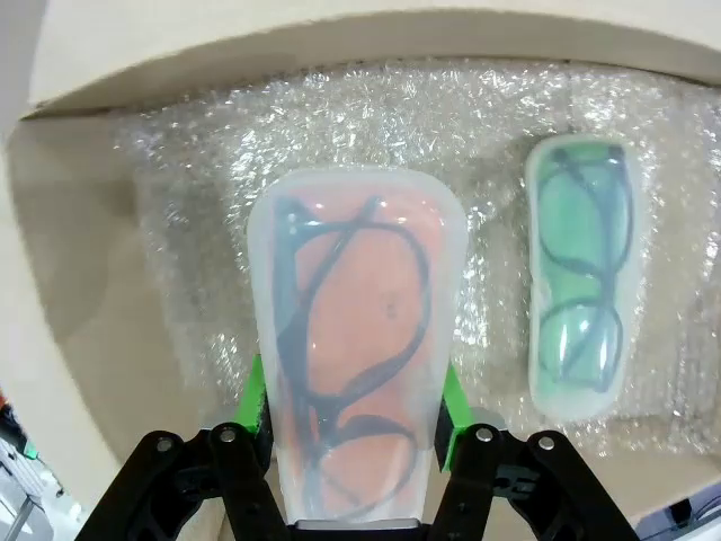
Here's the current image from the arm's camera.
Input: I need the depth offset of point (154, 169) relative to point (454, 507), please. Roughly is fine. Write numbers in words.
Output: one hundred sixteen millimetres
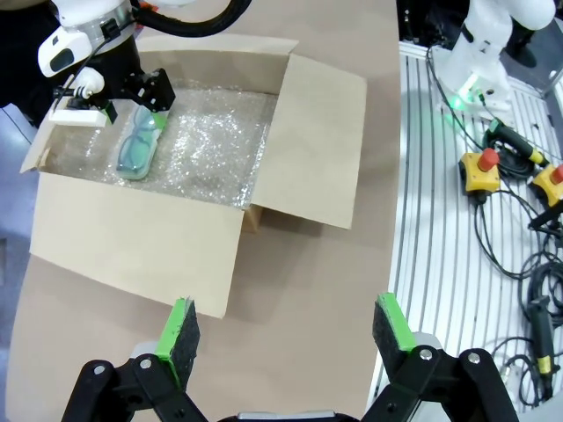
Input: I need the depth offset of point (486, 140) relative to the open cardboard box seen at (317, 140), please. Roughly is fine. Write numbers in words.
Output: two hundred seventy-one millimetres
